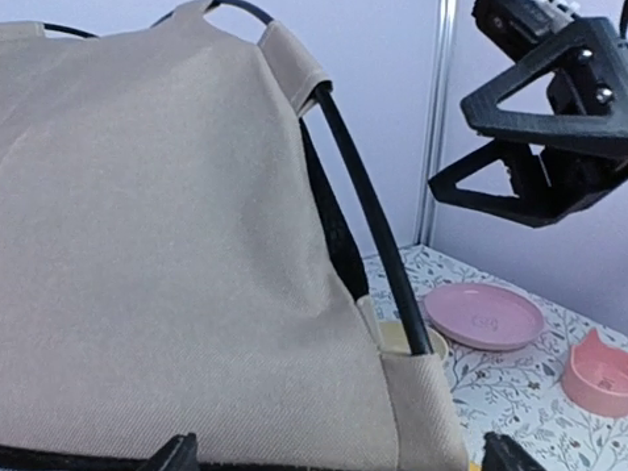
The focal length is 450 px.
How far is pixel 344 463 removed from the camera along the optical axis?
0.355 feet

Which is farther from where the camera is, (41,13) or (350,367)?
(41,13)

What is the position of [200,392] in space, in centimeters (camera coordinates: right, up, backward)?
(-3.3, -4.5, -12.1)

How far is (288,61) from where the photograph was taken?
0.194 m

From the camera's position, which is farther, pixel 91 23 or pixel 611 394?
pixel 91 23

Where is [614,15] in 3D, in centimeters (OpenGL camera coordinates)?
(50.7, 38.0, -58.2)

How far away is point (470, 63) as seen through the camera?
862mm

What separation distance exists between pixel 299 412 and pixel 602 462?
0.463 metres

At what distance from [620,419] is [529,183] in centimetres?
40.9

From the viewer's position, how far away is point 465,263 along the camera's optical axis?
35.59 inches

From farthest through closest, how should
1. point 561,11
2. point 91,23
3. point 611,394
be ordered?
1. point 91,23
2. point 611,394
3. point 561,11

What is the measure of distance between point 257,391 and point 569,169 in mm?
208

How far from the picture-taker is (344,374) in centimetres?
12.2

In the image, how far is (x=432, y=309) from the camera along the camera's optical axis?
2.237 ft

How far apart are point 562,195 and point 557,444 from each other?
34.2 cm

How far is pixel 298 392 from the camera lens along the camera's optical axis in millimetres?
120

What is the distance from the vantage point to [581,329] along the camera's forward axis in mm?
656

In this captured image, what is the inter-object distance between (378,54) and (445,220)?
0.406 m

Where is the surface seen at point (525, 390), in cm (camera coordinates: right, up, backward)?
(27.4, -20.3, -51.6)

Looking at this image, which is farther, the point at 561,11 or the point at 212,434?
the point at 561,11

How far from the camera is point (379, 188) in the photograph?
92.5cm

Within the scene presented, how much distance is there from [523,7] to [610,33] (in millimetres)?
75

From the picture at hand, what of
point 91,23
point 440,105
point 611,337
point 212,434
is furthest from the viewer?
point 440,105
